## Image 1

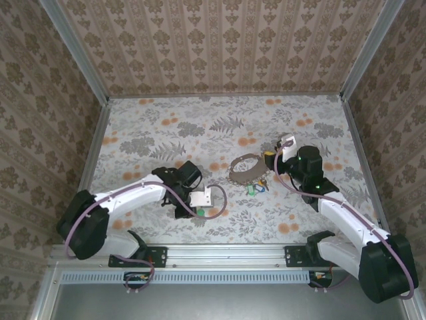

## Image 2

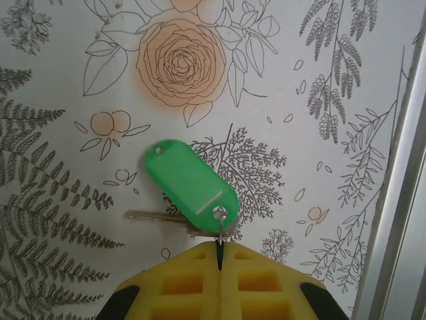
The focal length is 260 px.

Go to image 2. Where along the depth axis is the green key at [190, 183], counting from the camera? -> 10.7 centimetres
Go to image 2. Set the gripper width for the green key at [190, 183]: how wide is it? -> 2.2 centimetres
